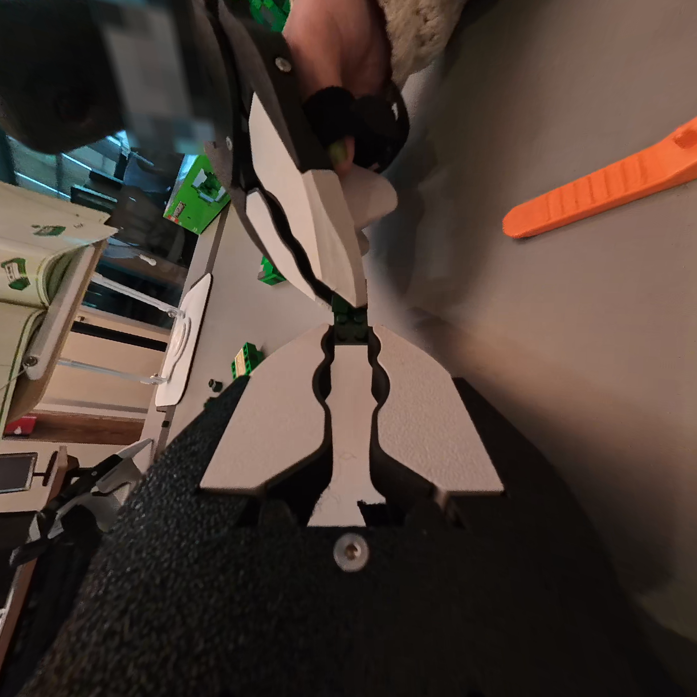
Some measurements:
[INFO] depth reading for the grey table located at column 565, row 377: 105 mm
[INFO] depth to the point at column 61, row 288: 393 mm
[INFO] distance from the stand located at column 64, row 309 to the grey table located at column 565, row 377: 544 mm
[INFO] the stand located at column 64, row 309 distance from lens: 392 mm
